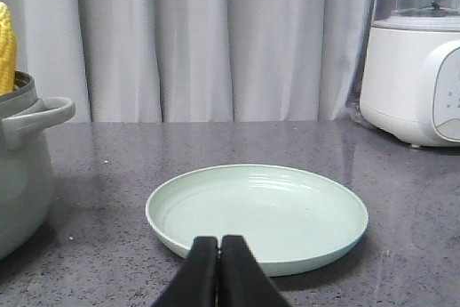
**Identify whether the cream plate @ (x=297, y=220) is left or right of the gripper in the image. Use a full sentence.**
Aligning the TCP with the cream plate @ (x=297, y=220) requires a shift to the right.

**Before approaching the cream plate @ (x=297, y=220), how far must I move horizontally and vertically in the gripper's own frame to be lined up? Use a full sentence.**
To line the gripper up with the cream plate @ (x=297, y=220) in its own frame, it should move 0.08 meters to the right and 0.14 meters down.

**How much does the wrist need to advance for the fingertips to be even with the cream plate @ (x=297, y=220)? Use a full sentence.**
Measured along the approach axis, the fingertips are short of the cream plate @ (x=297, y=220) by 0.27 meters.

